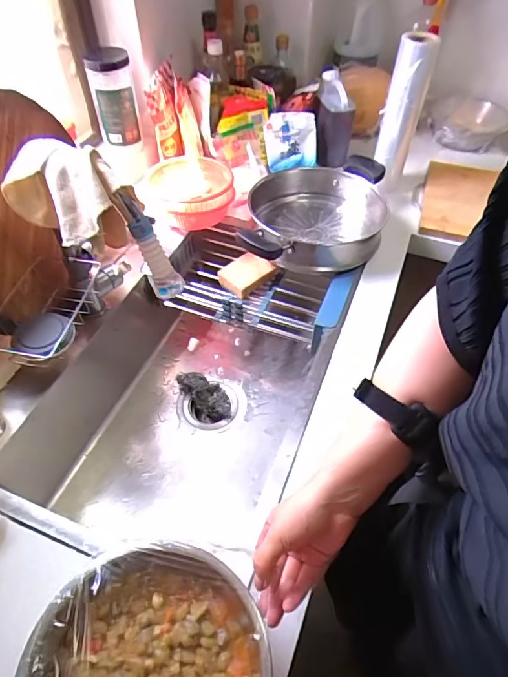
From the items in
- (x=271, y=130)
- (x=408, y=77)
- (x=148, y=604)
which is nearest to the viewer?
(x=148, y=604)

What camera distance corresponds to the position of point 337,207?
3.081 feet

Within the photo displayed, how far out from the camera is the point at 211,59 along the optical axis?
95.9 centimetres

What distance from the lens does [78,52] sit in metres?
0.85

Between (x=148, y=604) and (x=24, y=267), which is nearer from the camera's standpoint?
(x=148, y=604)

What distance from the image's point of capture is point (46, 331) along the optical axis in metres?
0.61

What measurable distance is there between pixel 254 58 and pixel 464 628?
1190 mm

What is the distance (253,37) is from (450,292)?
971mm

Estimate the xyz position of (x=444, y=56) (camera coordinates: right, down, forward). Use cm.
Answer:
(45.2, -66.7, 104.0)

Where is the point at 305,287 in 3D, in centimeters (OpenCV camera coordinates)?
(10.7, -10.7, 91.1)

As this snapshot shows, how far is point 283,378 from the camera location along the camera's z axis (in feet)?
2.95

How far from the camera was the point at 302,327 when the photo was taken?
858 mm

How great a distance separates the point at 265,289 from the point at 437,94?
27.53 inches

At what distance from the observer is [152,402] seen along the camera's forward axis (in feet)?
2.88

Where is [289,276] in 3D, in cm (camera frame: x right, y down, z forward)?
(7.4, -13.0, 92.4)

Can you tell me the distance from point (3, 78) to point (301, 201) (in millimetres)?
692

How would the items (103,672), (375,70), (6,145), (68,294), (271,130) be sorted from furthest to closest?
(375,70)
(271,130)
(68,294)
(6,145)
(103,672)

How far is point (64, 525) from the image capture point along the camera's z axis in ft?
1.80

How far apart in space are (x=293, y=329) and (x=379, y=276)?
0.19m

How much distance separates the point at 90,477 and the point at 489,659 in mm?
647

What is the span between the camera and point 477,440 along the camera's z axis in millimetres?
273

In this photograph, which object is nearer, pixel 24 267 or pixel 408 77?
pixel 24 267

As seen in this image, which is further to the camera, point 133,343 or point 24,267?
point 133,343
